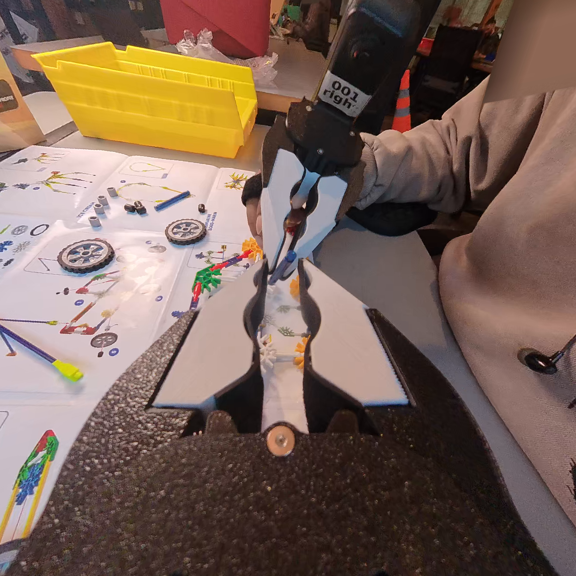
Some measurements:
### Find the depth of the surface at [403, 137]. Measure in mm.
Somewhere near 326mm.

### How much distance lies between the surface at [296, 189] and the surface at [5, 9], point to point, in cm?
Estimated: 246.1cm.

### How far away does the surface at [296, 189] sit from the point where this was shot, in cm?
About 19.9cm.

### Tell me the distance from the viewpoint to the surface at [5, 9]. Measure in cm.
135.4cm, roughly.

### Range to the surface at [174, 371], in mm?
About 71mm.

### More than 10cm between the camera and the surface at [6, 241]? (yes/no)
Yes.

